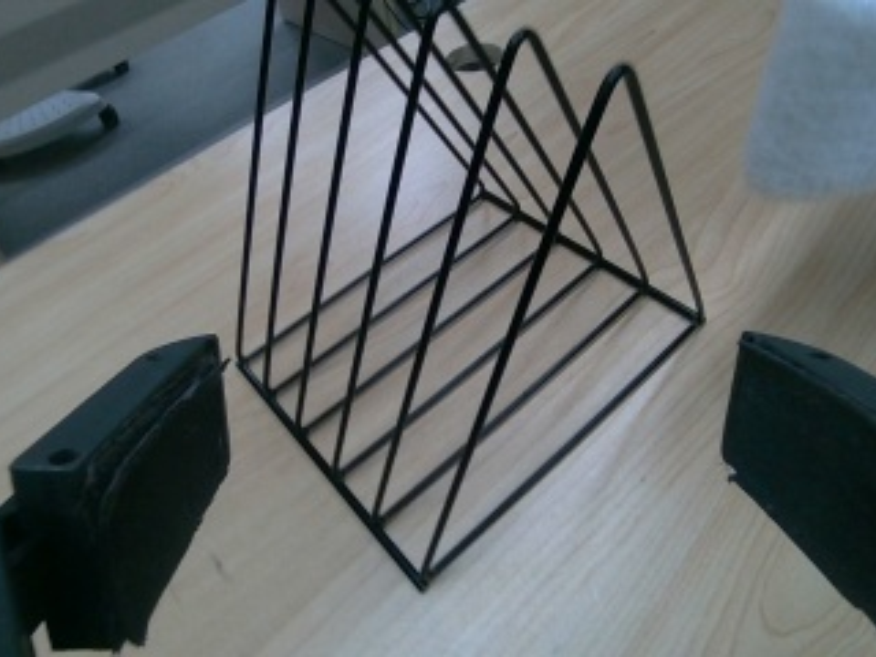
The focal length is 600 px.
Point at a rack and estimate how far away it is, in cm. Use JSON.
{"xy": [469, 332], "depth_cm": 32.0}
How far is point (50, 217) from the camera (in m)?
1.46
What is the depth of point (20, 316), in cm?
38.4
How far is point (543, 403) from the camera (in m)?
0.29
